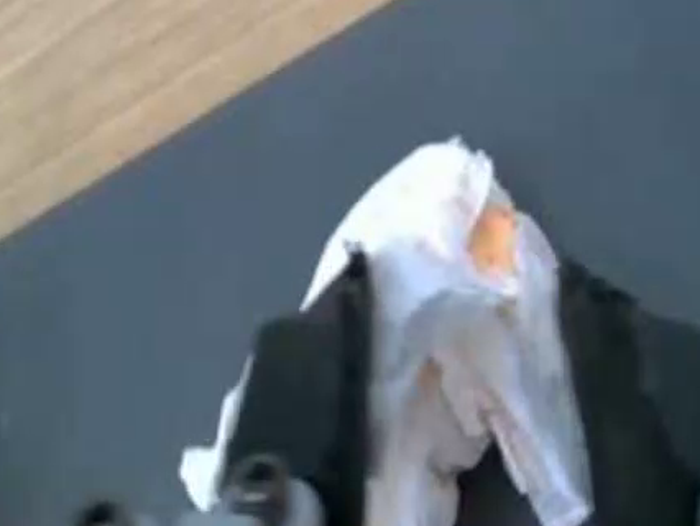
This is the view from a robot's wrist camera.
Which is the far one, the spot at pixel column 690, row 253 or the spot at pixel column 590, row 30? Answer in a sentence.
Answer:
The spot at pixel column 590, row 30 sits farther back.
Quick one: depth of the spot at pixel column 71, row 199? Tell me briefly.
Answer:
22.6 cm.
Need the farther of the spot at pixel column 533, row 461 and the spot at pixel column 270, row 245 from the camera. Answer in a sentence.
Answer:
The spot at pixel column 270, row 245 is deeper.
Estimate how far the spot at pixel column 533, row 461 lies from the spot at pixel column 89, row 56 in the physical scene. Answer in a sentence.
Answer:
It comes to 19.1 cm.
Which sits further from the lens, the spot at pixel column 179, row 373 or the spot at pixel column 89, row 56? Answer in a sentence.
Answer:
The spot at pixel column 89, row 56 is more distant.
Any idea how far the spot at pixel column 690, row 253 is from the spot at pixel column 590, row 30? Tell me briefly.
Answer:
Around 5.3 cm, point to point.
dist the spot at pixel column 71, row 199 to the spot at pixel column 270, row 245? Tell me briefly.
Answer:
Looks like 7.0 cm.
